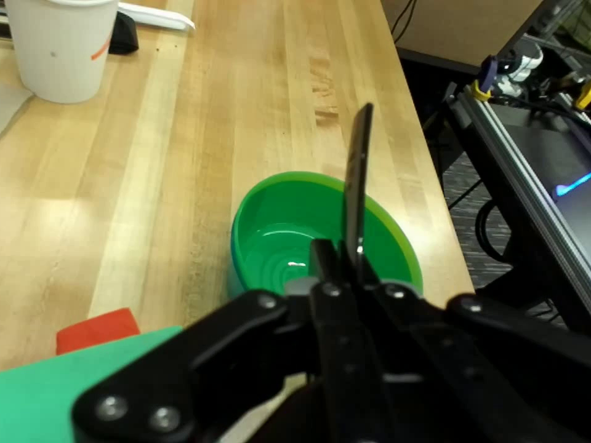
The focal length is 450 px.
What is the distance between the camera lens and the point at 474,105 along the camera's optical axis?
2.563 feet

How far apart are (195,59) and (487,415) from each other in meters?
0.421

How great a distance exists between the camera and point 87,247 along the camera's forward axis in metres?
0.278

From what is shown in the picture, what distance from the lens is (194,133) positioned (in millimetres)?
372

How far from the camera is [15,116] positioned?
12.23 inches

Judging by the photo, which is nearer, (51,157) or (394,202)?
(51,157)

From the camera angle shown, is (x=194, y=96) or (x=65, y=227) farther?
(x=194, y=96)

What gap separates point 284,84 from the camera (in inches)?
18.20

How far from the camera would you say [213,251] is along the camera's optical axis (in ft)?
1.022

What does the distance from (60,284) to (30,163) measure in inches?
3.78

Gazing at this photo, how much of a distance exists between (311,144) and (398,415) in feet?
1.166

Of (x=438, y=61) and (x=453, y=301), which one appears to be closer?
(x=453, y=301)

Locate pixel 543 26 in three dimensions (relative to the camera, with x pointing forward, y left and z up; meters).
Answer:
(3.623, -1.879, 1.488)

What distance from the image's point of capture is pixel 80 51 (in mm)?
298

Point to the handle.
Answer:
(357, 179)

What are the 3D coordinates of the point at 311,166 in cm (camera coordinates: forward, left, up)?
(40.3, -1.4, 4.9)

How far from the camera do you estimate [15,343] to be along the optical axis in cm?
23.0
